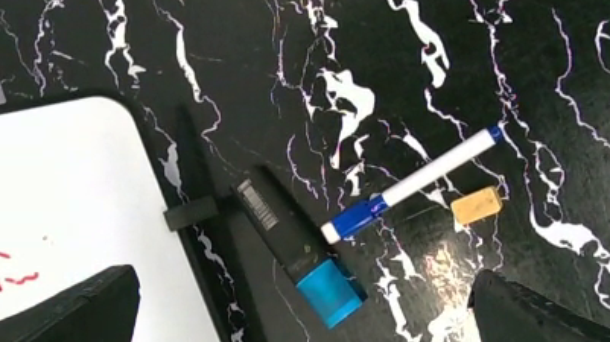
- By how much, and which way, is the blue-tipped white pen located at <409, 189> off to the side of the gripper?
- 5.5 centimeters to the right
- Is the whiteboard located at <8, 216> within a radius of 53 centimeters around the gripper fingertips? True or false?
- true
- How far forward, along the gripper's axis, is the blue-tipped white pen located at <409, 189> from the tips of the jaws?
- 13.8 centimeters
